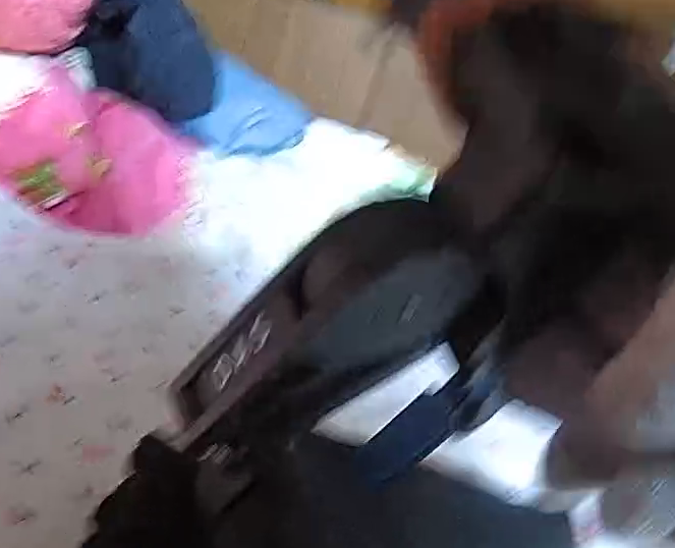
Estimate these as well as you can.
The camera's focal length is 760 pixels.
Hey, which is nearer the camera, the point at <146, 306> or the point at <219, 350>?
The point at <219, 350>

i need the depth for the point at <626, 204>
Approximately 0.144m

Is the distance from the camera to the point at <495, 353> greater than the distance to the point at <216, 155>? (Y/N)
N

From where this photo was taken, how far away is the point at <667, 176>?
Approximately 0.137m

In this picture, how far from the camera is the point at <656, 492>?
Approximately 0.142m

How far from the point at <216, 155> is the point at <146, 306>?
Approximately 0.475m

